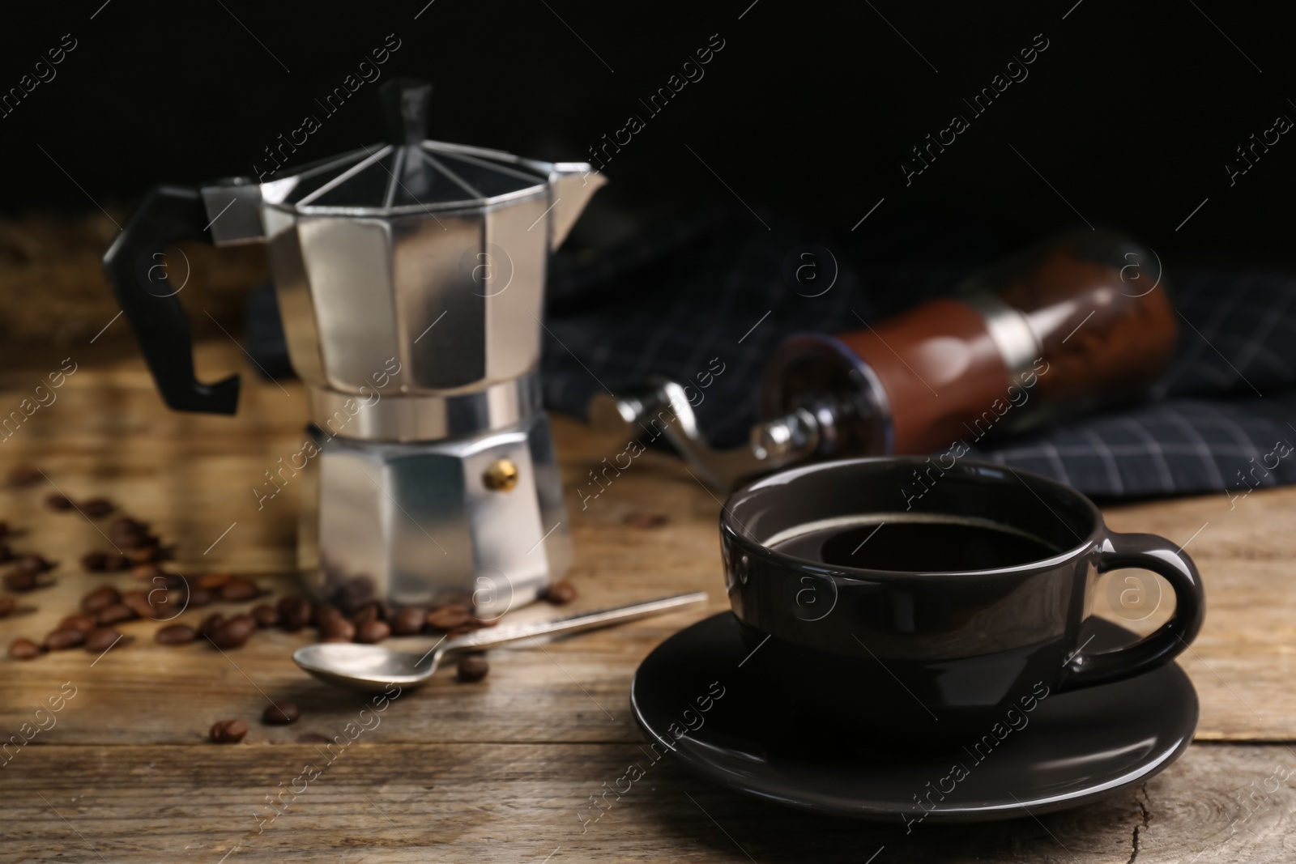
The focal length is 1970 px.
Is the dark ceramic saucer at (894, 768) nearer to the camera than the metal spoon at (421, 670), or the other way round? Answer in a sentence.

The dark ceramic saucer is closer to the camera.

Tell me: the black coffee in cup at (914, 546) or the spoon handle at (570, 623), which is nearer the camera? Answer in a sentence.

The closer one is the black coffee in cup.

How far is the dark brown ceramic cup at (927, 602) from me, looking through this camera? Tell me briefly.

Around 0.475 meters.

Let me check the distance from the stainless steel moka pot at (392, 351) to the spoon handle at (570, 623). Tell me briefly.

Around 0.102 meters.

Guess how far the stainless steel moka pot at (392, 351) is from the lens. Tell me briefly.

Maybe 0.605 meters.

